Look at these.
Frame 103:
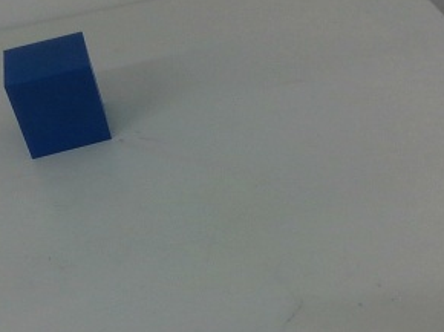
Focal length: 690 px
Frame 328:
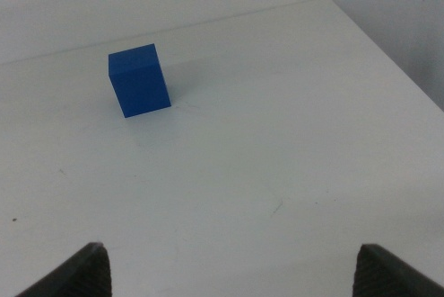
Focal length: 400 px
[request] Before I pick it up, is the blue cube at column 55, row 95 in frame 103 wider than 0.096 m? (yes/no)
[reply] No
